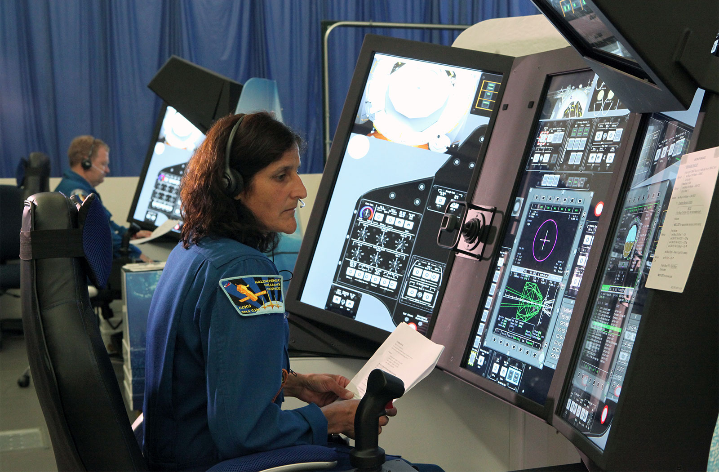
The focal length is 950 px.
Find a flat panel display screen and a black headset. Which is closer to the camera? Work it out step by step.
Flat panel display screen: at (623, 282), depth ≈ 202.3 cm
Black headset: at (229, 172), depth ≈ 225.7 cm
Comparison: 202.3 < 225.7
Closer to the camera: flat panel display screen
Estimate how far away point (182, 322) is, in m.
2.17
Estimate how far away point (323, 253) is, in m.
3.01
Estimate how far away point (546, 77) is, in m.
2.50
